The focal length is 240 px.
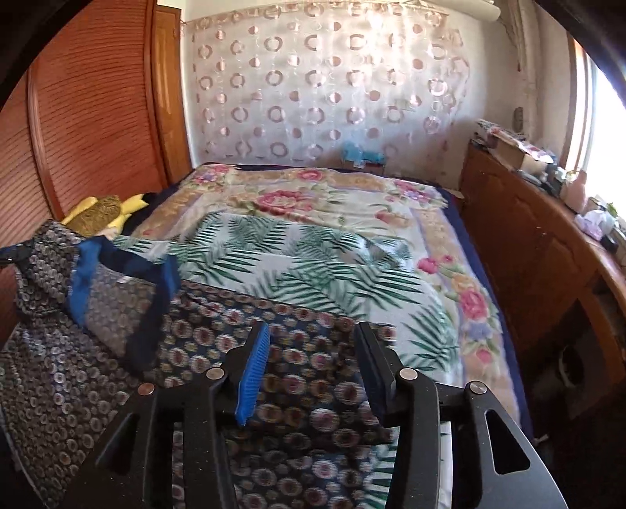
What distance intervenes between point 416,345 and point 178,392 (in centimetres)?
25.6

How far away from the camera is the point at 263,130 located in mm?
1734

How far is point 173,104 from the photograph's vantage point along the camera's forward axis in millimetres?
1406

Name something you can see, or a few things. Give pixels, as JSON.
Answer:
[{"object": "cluttered wooden sideboard", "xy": [528, 243]}]

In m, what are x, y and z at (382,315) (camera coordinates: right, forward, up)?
(0.086, 0.286, -0.059)

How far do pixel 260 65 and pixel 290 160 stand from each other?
2.883 ft

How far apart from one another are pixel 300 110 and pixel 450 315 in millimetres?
1747

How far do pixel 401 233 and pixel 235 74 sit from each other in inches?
70.08

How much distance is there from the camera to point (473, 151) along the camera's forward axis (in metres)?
1.393

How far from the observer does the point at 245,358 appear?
0.284 feet

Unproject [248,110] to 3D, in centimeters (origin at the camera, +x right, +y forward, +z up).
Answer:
(-51.8, 162.5, 127.8)

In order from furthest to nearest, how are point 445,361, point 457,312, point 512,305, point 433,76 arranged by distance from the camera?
point 433,76, point 512,305, point 457,312, point 445,361

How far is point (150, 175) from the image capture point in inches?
39.10

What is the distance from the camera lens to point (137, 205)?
2.341ft

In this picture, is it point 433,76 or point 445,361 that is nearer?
point 445,361

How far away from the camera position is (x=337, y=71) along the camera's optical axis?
4.420ft

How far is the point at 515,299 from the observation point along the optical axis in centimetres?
96.4

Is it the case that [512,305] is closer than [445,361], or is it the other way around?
[445,361]
